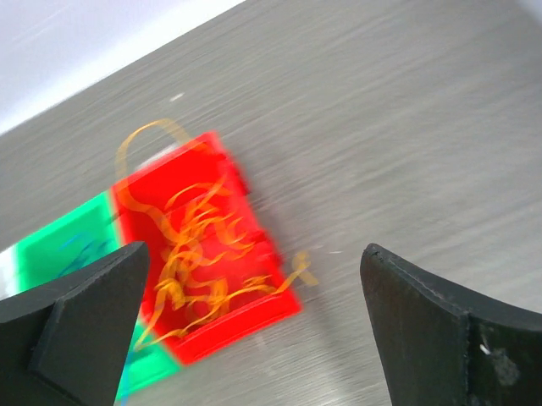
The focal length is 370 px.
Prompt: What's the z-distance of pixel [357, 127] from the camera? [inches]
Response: 15.4 in.

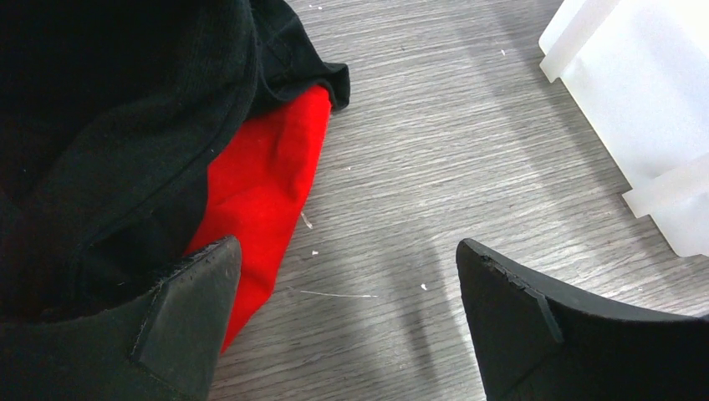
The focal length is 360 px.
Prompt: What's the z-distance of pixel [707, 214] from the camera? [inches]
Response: 6.1 in.

